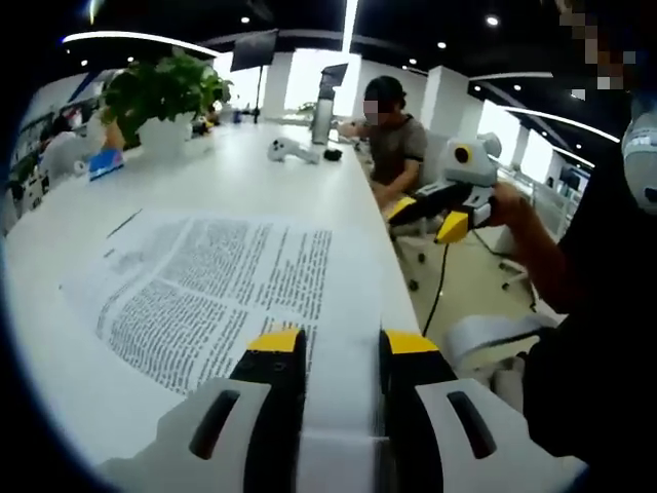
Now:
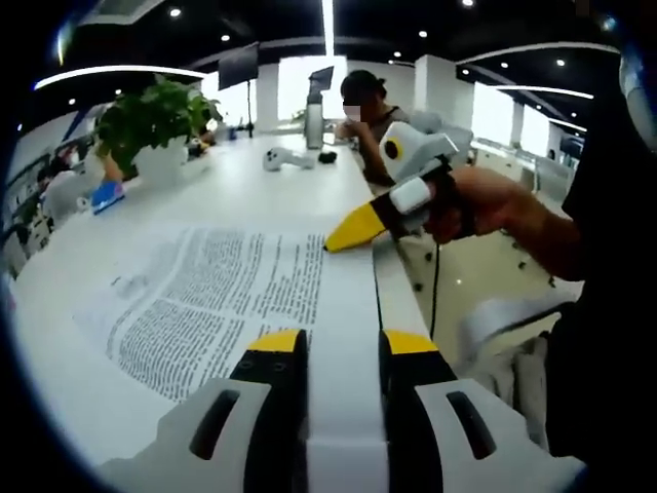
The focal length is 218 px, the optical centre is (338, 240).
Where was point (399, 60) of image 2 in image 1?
[414, 67]
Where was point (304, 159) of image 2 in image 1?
[310, 153]
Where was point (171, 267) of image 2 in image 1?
[171, 246]
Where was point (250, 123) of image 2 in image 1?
[257, 109]
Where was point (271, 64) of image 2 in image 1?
[286, 52]
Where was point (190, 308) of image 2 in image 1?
[190, 293]
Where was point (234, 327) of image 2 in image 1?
[237, 317]
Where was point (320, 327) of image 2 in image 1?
[324, 323]
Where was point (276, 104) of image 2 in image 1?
[284, 93]
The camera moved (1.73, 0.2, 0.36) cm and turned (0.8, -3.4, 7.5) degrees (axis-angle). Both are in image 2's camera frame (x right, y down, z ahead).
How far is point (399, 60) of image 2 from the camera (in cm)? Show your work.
Same point in image 1: (414, 67)
Lens distortion: too large to triangulate
Estimated depth ≈ 387.5 cm
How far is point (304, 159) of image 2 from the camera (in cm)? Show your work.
Same point in image 1: (310, 153)
Lens distortion: small
Without the rotation = (310, 153) rotated by (-0.8, 3.4, -7.5) degrees = (312, 161)
Parallax in x = 312 − 304 = 8 px, too small to triangulate
Estimated depth ≈ 49.1 cm
